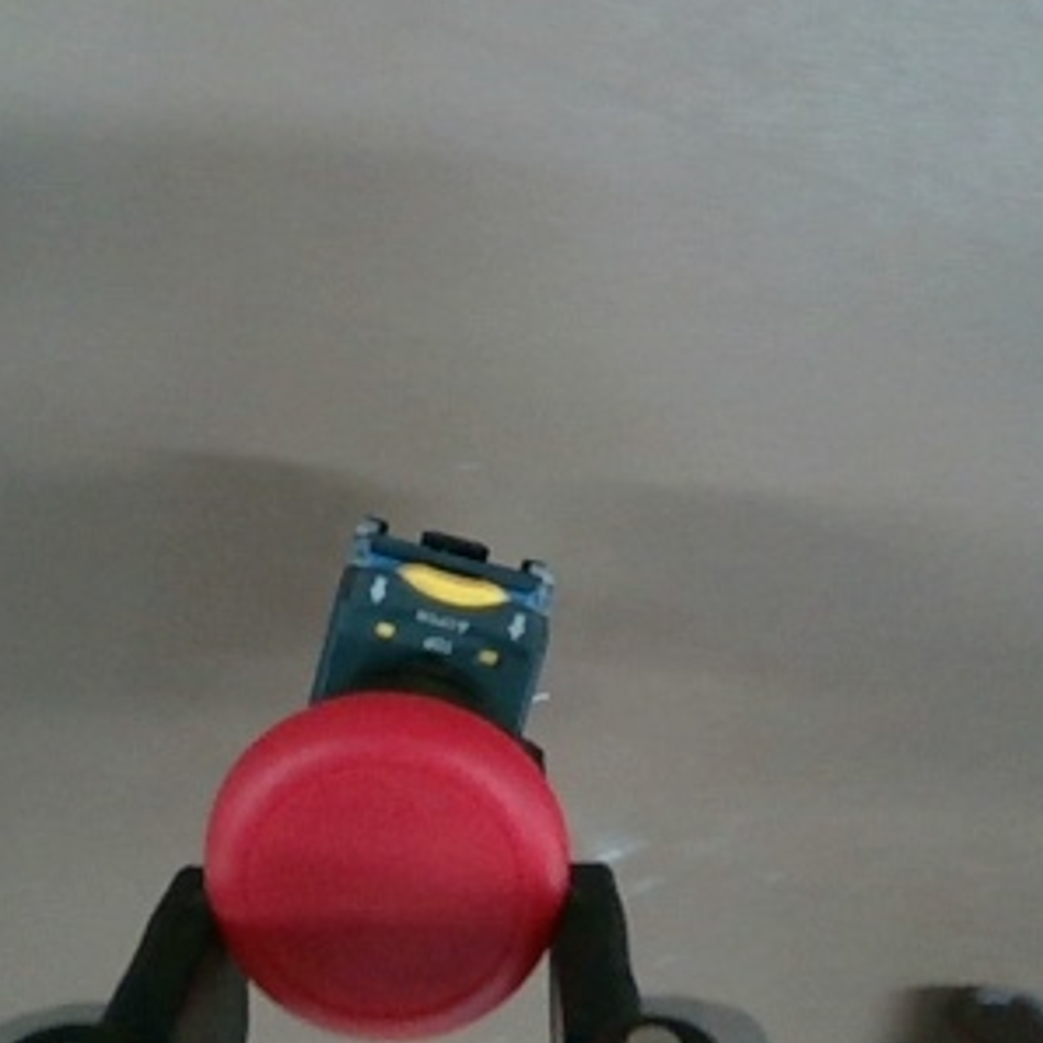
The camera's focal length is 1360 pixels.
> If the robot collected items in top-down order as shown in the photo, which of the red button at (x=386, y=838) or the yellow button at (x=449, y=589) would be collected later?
the red button
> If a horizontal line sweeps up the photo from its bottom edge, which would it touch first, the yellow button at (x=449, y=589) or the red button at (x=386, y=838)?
the red button
